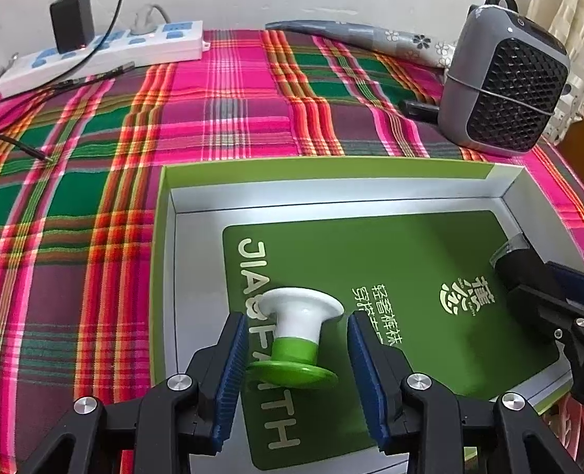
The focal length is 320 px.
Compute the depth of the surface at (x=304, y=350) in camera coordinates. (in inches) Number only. 4.2
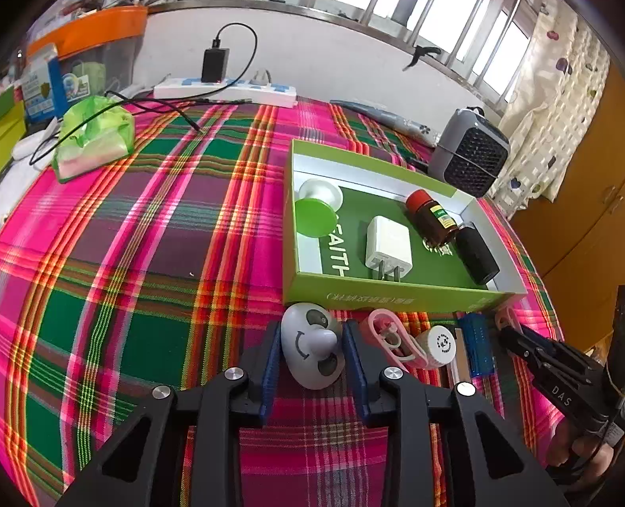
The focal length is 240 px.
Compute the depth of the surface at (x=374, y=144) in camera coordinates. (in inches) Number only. 13.9
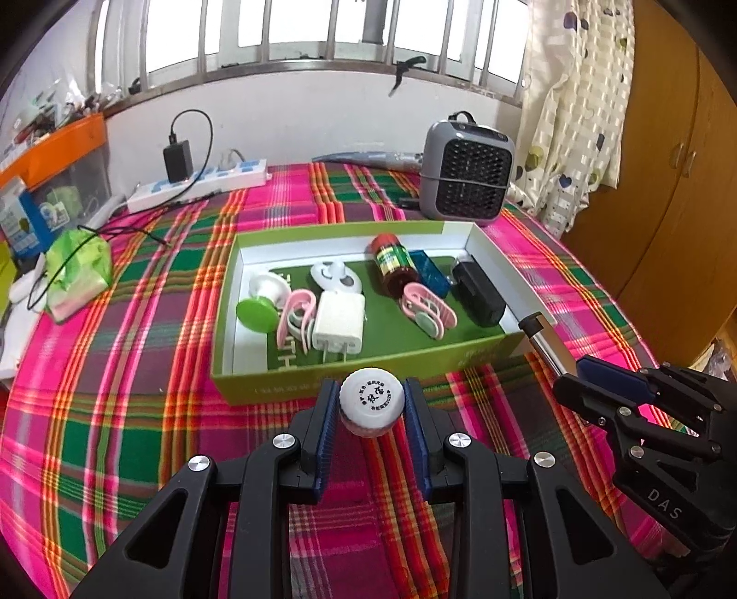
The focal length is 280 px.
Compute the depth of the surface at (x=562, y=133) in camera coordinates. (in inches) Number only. 18.2
